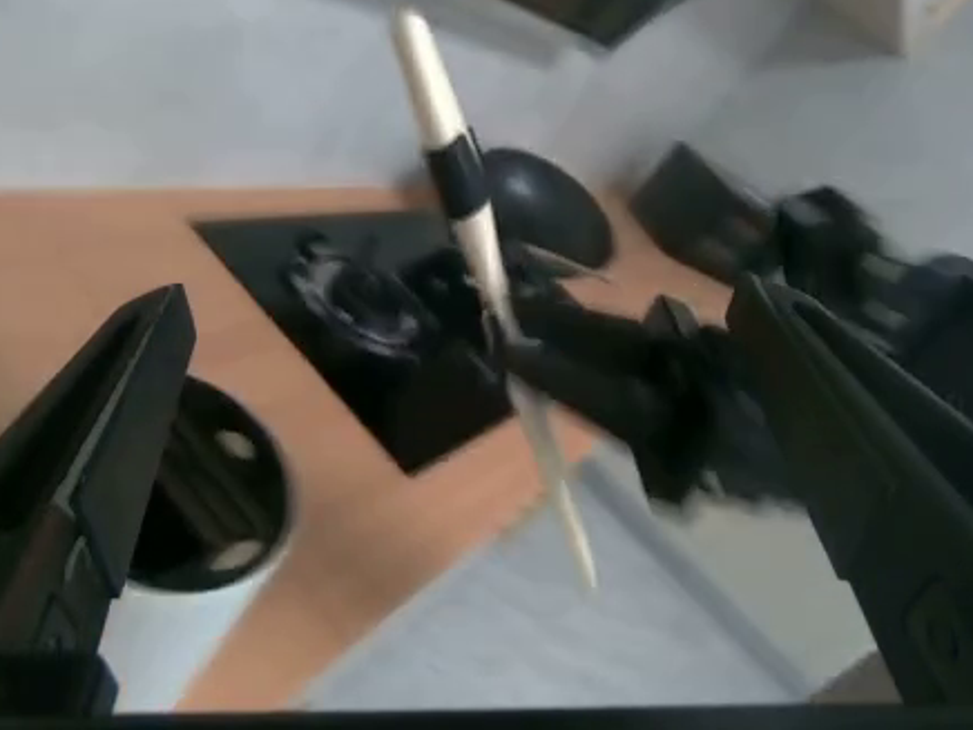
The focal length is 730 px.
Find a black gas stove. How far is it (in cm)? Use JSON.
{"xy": [355, 275], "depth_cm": 94.3}
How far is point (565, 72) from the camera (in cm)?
125.4
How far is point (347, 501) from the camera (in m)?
0.662
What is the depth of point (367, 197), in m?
1.134
